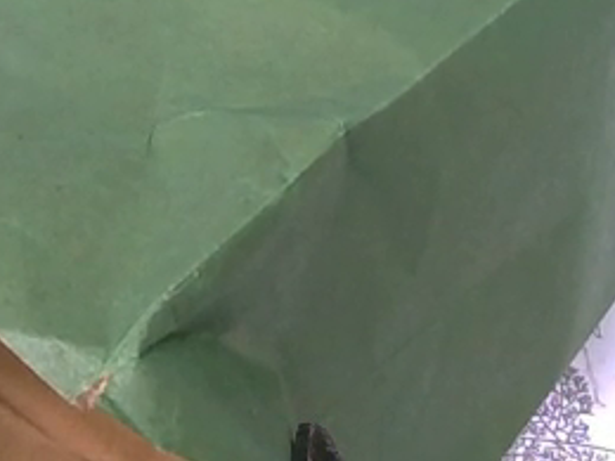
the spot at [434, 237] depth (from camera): 144 millimeters
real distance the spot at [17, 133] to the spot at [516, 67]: 74 millimeters
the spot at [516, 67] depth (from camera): 144 millimeters
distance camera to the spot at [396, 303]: 142 millimeters
